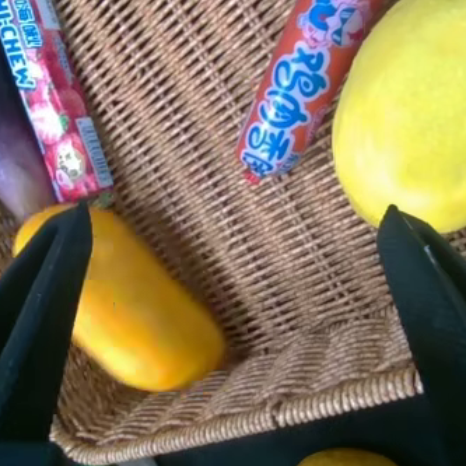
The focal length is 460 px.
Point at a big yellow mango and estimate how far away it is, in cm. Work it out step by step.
Location: (149, 333)
Endpoints: (85, 351), (168, 274)
Span in pixels = √((168 - 85)² + (351 - 274)²) = 113 px
True span ≈ 5.9 cm
Distance = focal length × true span / span in pixels = 460 × 5.9 / 113 = 24.0 cm
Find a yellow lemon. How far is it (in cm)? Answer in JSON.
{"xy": [459, 98], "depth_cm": 11.9}
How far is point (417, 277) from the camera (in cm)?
10.4
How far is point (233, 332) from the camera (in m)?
0.25
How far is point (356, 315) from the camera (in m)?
0.21
